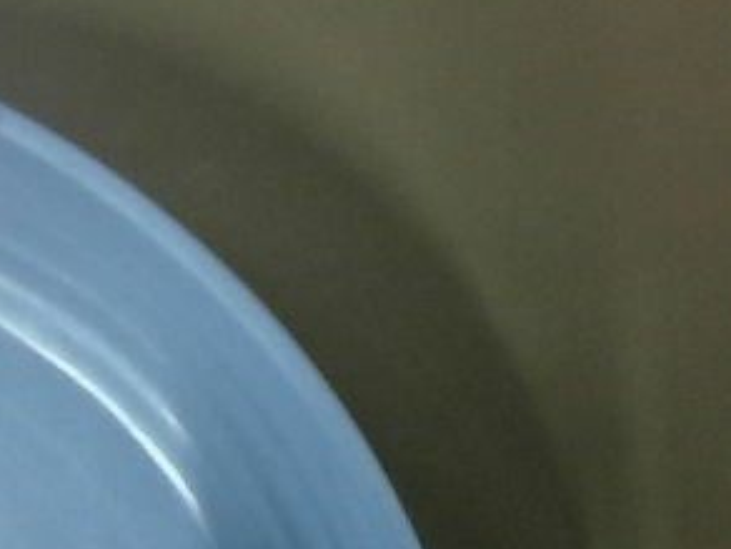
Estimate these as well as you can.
The range from the camera to point column 647, row 236 is 146 mm.
Point column 133, row 139 sits 148 mm from the camera.
The camera depth at point column 309, row 166 is 147 mm.
Point column 609, row 457 sits 149 mm from the camera.
The distance from the camera to point column 669, row 457 is 149 mm.
